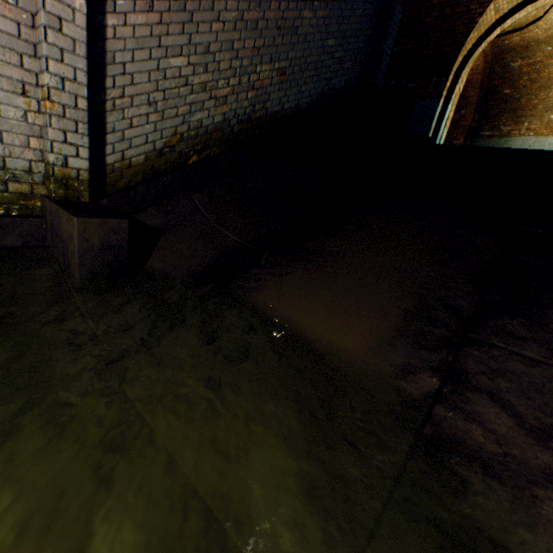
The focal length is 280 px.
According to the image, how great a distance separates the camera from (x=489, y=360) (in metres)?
1.42

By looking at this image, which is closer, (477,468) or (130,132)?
(477,468)

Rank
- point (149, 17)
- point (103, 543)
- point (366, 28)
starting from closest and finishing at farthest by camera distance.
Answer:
point (103, 543) → point (149, 17) → point (366, 28)

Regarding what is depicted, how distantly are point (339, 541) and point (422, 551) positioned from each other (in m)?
0.29

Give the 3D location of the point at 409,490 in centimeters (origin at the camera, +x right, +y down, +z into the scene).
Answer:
(51, 82, 106)

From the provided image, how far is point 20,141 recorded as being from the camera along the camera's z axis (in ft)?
7.17

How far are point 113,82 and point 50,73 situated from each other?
22.2 inches

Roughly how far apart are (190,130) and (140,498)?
3.30 metres

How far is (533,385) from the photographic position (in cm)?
129

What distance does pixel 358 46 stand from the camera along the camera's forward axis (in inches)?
190

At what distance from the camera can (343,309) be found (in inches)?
78.5

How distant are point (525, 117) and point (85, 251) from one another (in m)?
15.2

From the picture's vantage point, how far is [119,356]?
6.03 feet

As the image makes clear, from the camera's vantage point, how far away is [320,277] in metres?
2.31

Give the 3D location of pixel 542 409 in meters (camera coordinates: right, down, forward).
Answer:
(1.15, 0.58, 1.20)

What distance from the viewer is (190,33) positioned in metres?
2.81

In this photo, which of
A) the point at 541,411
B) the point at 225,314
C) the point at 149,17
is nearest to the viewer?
the point at 541,411

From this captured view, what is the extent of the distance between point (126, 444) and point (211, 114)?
335cm

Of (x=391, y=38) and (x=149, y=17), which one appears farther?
(x=391, y=38)

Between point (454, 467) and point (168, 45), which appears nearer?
point (454, 467)

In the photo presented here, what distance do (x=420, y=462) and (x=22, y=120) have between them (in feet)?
11.1

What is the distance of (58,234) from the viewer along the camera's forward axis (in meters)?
2.17

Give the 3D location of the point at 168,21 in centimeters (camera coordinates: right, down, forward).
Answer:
(-103, -243, 263)
